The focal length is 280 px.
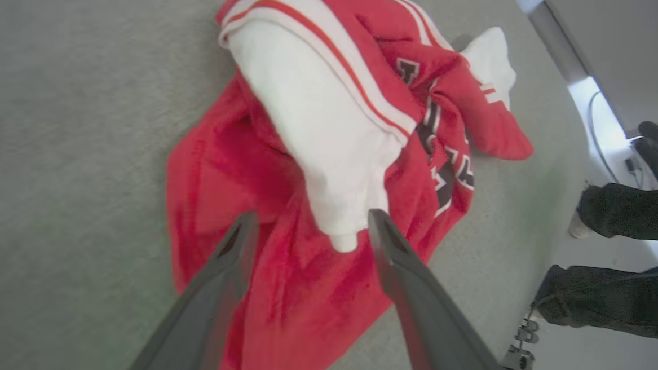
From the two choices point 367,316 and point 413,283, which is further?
point 367,316

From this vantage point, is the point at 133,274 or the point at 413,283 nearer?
the point at 413,283

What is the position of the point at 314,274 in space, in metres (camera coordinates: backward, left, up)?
(-0.166, 0.009, -0.053)

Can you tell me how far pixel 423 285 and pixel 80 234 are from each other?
0.163 m

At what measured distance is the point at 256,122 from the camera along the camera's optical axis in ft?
0.514

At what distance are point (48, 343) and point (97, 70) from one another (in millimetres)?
149

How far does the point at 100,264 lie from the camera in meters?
0.135

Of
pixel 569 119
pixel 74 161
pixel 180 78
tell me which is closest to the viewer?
pixel 74 161

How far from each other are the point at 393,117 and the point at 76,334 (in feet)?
0.649

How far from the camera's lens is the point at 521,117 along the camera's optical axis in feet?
1.068

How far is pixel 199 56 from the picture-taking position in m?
0.179

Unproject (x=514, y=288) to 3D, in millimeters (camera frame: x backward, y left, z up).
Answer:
(-275, -178, -100)

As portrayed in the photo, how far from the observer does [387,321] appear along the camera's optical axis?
200 mm

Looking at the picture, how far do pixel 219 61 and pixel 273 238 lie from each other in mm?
125

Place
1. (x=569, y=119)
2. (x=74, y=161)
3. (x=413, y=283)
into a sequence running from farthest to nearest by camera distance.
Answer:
(x=569, y=119) > (x=74, y=161) > (x=413, y=283)

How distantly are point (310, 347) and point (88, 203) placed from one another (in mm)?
146

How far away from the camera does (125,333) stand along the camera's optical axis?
0.135 meters

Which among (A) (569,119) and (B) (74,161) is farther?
(A) (569,119)

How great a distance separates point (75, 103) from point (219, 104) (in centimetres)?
8.1

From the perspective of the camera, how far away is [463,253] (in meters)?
0.245

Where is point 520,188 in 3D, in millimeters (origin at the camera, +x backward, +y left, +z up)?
(-301, -202, -4)

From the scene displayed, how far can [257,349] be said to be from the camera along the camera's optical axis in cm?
15.0
